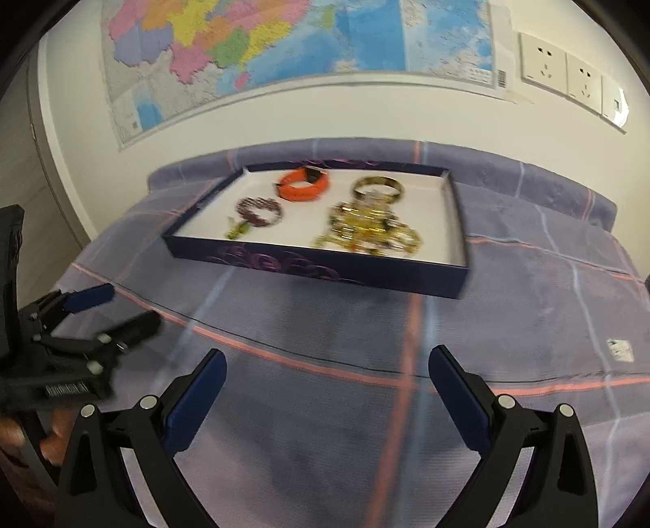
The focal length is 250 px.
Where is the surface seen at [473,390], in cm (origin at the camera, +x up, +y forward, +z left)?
(-3.8, 7.0, -5.1)

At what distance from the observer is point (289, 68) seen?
0.944 ft

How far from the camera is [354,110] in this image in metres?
0.320

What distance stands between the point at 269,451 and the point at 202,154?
55.7 centimetres

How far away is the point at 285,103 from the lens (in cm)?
33.8

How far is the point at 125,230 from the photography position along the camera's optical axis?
0.330m

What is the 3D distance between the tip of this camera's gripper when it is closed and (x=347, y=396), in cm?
3.1

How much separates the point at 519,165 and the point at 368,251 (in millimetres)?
309

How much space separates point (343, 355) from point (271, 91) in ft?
1.379

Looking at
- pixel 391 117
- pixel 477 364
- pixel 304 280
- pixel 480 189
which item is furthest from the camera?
pixel 391 117

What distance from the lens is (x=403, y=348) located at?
146 millimetres

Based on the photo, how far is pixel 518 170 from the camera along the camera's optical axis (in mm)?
268

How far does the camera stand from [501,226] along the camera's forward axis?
8.58 inches

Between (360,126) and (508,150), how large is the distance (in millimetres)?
242

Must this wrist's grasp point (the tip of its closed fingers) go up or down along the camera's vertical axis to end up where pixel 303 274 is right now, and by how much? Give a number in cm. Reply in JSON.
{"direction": "up", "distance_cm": 4.1}

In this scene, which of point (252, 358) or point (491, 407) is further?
point (252, 358)

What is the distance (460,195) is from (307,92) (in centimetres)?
28.3

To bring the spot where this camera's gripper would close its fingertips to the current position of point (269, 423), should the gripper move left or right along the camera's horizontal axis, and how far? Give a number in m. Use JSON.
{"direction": "left", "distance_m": 0.033}

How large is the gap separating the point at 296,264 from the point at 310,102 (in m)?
0.307

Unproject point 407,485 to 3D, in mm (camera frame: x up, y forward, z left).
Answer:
(-102, 88, -41)

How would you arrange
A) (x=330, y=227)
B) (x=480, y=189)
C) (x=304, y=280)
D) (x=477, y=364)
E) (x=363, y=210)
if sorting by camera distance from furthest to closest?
(x=480, y=189), (x=330, y=227), (x=363, y=210), (x=304, y=280), (x=477, y=364)

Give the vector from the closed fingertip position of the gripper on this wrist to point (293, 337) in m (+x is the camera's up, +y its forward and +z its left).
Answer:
(-0.001, 0.033, 0.023)

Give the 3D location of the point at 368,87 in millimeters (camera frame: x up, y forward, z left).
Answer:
(289, 287, -64)

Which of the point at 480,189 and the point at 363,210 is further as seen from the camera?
the point at 480,189

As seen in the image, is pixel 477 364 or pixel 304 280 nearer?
pixel 477 364

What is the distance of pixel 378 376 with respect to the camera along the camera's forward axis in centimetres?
13.6

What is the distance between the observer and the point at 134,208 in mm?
397
